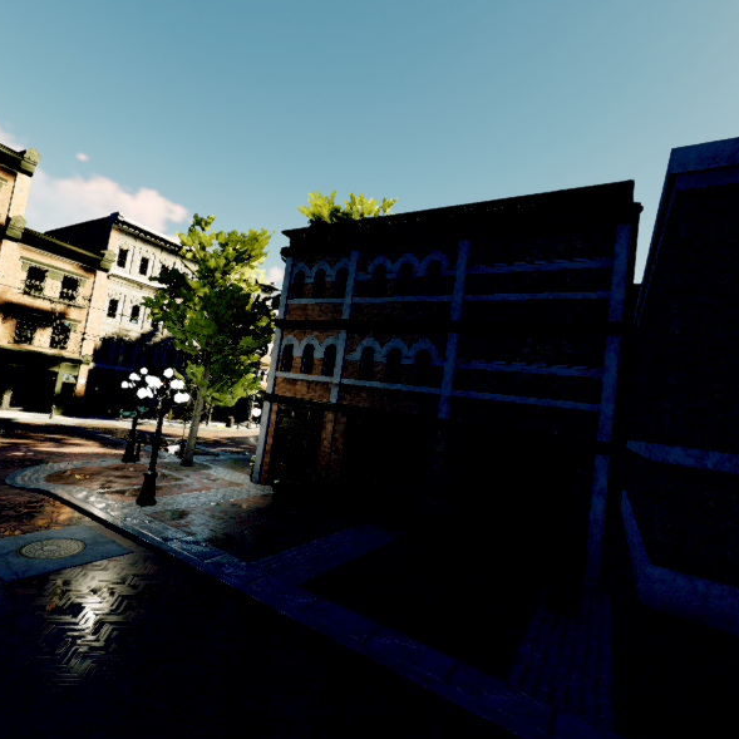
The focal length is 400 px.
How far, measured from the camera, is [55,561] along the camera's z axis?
23.7 ft

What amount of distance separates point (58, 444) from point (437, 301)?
57.4 feet

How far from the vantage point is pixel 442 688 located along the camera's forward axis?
201 inches

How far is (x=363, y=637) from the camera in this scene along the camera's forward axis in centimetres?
600

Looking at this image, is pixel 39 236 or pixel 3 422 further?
pixel 39 236

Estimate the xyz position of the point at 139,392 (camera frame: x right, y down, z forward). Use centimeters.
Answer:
(-596, 58, 1035)

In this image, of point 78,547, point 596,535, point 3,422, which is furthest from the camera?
point 3,422

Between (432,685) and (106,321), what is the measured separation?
31520mm

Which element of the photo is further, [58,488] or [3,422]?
[3,422]

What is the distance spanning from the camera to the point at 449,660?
5.74m

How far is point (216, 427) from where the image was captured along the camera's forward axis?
32.3 meters

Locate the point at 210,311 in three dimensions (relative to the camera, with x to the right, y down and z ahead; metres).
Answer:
(-5.98, -2.16, 15.01)

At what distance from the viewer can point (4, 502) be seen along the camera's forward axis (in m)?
9.82

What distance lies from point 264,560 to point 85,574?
3.10 meters

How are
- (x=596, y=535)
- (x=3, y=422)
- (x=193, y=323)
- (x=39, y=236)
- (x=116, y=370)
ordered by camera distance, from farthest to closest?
(x=116, y=370), (x=39, y=236), (x=3, y=422), (x=193, y=323), (x=596, y=535)

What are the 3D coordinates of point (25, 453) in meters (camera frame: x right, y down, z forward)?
(-13.14, 3.21, 15.19)

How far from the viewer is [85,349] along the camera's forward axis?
26918 millimetres

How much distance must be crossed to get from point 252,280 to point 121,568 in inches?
582

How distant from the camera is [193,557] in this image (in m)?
7.88

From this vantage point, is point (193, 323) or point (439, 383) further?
point (193, 323)

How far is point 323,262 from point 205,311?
210 inches

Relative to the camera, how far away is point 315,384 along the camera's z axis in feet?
46.7

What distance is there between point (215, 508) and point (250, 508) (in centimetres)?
99
